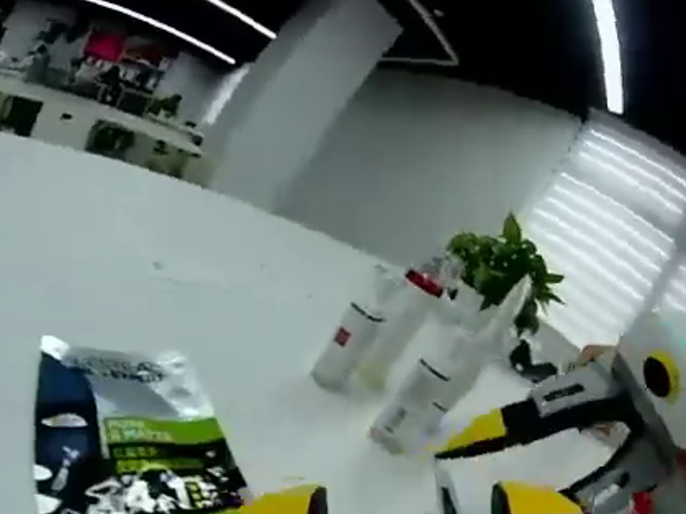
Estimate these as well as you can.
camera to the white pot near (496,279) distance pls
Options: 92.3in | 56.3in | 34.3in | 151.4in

34.3in

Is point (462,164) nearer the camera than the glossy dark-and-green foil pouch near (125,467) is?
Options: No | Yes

No

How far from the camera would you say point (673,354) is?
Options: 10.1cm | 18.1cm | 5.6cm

10.1cm

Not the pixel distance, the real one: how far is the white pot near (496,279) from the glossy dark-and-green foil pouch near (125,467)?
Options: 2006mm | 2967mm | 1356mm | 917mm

917mm

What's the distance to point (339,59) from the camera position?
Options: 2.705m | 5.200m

2.705m

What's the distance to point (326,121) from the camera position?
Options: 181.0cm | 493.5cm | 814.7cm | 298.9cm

298.9cm

